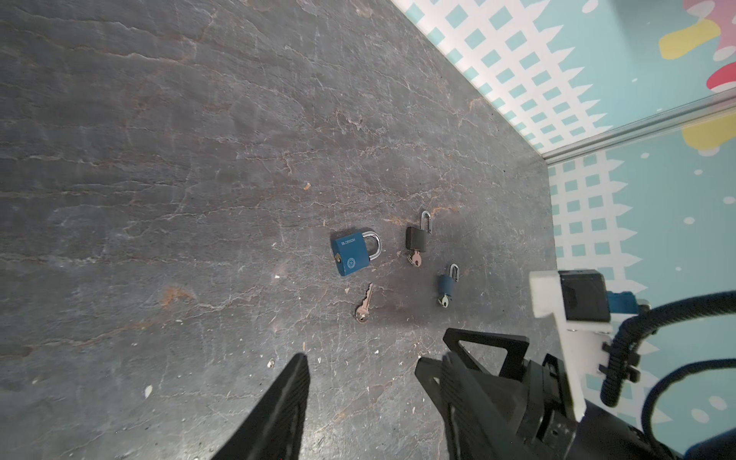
As for point (x=229, y=123) and point (x=546, y=139), the farther away is point (x=546, y=139).
Point (x=111, y=254) sits 0.173 m from the camera.
Seen from the camera, point (x=402, y=294) lies at a depth of 0.329 m.
The distance from the camera to point (x=153, y=78) is 0.203 m.
The z-distance from the camera to point (x=293, y=404) is 0.079 m.
Along the camera's viewing axis, point (x=444, y=282) is 0.372 m out.
The direct distance between point (x=402, y=294) and point (x=153, y=78) works out to 0.313 m.
